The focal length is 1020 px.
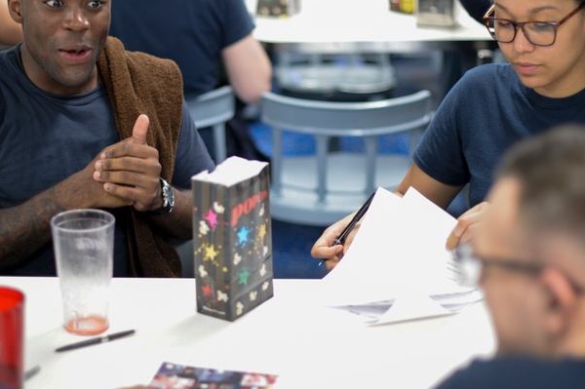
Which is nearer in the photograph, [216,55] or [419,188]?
[419,188]

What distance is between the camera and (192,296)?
5.76ft

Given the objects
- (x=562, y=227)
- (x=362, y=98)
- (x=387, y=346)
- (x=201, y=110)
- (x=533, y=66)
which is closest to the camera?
(x=562, y=227)

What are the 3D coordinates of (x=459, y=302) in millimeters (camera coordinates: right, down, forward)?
(277, 179, 1707)

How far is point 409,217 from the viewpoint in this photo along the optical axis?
185cm

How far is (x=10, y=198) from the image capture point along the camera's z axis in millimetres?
2109

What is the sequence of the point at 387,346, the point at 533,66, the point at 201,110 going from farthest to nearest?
1. the point at 201,110
2. the point at 533,66
3. the point at 387,346

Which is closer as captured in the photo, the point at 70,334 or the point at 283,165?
the point at 70,334

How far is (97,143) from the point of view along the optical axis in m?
2.16

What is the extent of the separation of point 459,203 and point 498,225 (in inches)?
133

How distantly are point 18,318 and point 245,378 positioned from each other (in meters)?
0.35

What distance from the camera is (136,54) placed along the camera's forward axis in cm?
227

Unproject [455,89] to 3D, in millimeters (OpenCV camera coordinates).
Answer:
(358, -231, 2238)

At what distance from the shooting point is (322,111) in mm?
3152

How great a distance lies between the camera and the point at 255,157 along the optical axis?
362 centimetres

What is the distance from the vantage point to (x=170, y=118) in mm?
2237

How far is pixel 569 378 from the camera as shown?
915mm

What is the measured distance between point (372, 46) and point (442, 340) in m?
2.18

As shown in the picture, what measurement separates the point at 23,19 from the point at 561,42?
1.12 m

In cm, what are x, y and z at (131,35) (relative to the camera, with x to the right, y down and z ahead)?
(-53, -52, 332)

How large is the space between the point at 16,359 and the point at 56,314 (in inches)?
13.0

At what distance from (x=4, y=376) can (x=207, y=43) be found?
7.03 ft

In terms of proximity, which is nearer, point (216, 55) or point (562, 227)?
point (562, 227)
